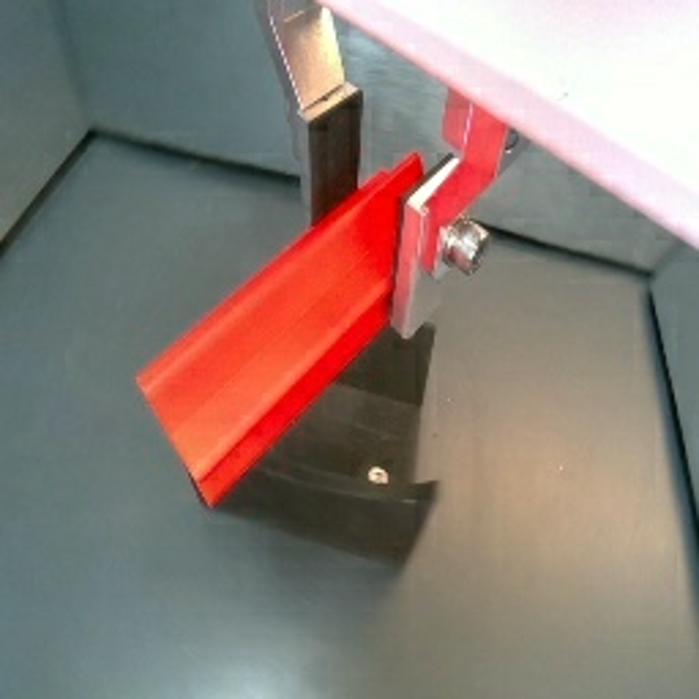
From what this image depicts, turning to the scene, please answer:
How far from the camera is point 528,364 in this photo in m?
0.305

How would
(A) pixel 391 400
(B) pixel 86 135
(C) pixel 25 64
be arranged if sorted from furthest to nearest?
(B) pixel 86 135, (C) pixel 25 64, (A) pixel 391 400

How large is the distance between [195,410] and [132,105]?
35.2cm

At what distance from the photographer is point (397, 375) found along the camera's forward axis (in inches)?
10.80

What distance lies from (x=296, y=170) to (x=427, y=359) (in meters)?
0.184

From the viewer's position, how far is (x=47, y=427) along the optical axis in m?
0.261

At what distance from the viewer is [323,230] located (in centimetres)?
13.8

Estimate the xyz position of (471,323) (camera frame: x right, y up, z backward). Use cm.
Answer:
(9.7, 1.6, -31.9)

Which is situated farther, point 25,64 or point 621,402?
point 25,64

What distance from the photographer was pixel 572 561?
24.3 cm

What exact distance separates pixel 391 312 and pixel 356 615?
139 millimetres

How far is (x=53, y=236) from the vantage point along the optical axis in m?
0.334

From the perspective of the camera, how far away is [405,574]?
0.234 m

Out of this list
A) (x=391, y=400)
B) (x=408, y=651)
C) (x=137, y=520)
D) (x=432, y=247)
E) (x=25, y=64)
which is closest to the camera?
(x=432, y=247)

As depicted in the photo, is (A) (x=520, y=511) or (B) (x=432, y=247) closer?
(B) (x=432, y=247)

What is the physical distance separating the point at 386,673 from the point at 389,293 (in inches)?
5.99

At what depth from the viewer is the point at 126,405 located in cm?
27.2

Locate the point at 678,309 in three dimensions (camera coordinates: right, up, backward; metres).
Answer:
(0.253, 0.024, -0.317)

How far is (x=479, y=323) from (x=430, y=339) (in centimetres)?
7.1

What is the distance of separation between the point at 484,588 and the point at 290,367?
6.73 inches

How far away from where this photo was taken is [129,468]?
0.253 metres

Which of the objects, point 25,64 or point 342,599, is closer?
point 342,599

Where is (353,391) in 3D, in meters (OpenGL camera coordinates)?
(0.008, -0.019, -0.278)
